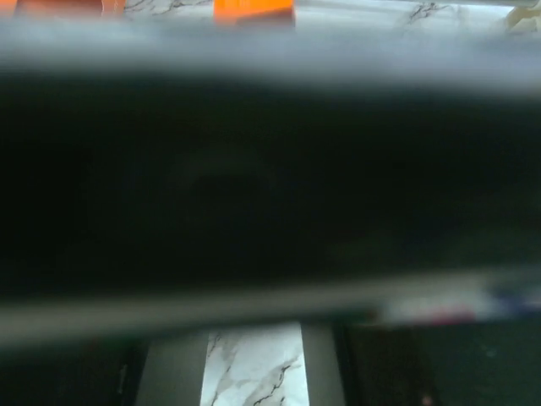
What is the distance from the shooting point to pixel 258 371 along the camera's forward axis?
185mm

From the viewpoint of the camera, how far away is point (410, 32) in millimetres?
245

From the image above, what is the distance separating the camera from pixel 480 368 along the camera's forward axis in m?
0.030

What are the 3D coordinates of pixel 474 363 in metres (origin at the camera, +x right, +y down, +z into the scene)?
(0.018, 0.014, 0.030)

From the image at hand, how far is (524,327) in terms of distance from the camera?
32 millimetres

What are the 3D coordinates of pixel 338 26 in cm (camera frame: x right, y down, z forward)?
(4.8, -13.0, 23.7)

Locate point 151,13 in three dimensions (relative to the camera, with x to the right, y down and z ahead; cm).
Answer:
(-8.1, -12.9, 21.9)

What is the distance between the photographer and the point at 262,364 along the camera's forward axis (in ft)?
0.610

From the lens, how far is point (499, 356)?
0.030m

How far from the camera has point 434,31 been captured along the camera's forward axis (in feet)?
0.814

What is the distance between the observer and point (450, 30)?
25.1 cm

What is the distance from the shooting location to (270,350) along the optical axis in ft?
0.617
